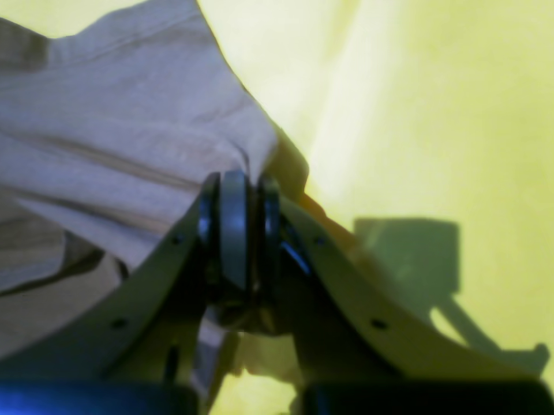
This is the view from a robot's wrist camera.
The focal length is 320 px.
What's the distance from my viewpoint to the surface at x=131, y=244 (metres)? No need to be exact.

about 0.15m

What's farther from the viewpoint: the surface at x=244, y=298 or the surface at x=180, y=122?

the surface at x=180, y=122

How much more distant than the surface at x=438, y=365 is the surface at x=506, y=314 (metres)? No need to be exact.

about 0.10m

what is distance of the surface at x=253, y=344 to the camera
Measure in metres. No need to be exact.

about 0.16m

